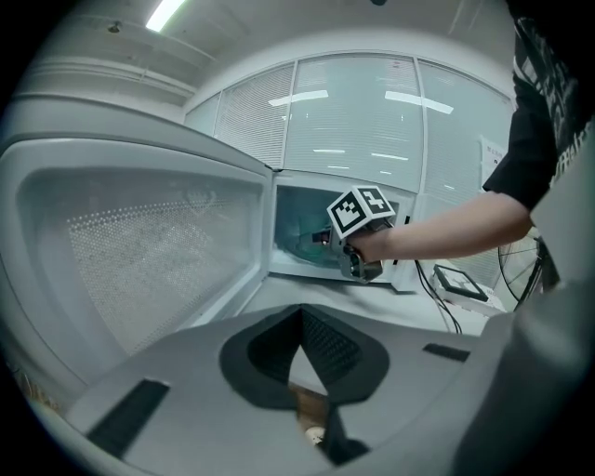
### Tell me how far into the scene point <277, 259> sits, measured from the camera. I need it in cm. Digits only.
34

### What depth does the camera see point <324, 293> at, in cm? Digits only.
30

### whats closer to the camera point <203, 145> or the open microwave at <307, 243>
point <203, 145>

### Which one is more distant from the lens: point <316, 142> or point <327, 203>?
point <316, 142>

### Estimate depth: point <221, 116>. I need it in cm. Digits only.
125

### I need to know if point <327, 271> is closer than 80 centimeters to the camera.
Yes

### Find the real distance, not the image one, between point <277, 259> and point <203, 145>. I need it in cm. Digits only.
28

